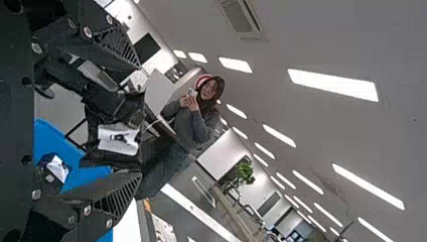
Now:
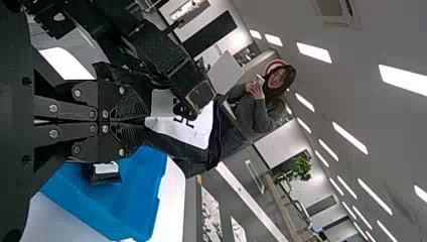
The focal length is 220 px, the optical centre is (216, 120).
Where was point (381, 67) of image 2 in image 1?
[289, 70]
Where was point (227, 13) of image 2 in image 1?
[148, 36]
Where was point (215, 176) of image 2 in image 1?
[164, 201]
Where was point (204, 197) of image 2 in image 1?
[157, 224]
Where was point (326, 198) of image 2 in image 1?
[271, 195]
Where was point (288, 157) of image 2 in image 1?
[231, 166]
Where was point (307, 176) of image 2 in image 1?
[252, 179]
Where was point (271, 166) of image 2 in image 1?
[217, 178]
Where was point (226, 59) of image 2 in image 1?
[156, 77]
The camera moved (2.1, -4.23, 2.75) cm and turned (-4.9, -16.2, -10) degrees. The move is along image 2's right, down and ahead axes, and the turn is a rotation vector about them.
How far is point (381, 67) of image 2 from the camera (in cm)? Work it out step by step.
In image 1: (289, 70)
Lens distortion: small
Without the rotation = (289, 70) rotated by (4.9, 16.2, 10) degrees = (382, 62)
Parallax in y = 62 - 67 = -5 px, too small to triangulate
Estimated depth ~ 265.1 cm
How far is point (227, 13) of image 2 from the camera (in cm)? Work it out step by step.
In image 1: (148, 36)
Lens distortion: small
Without the rotation = (148, 36) rotated by (4.9, 16.2, 10) degrees = (228, 12)
Parallax in x = 228 - 227 = 1 px, too small to triangulate
Estimated depth ~ 666.0 cm
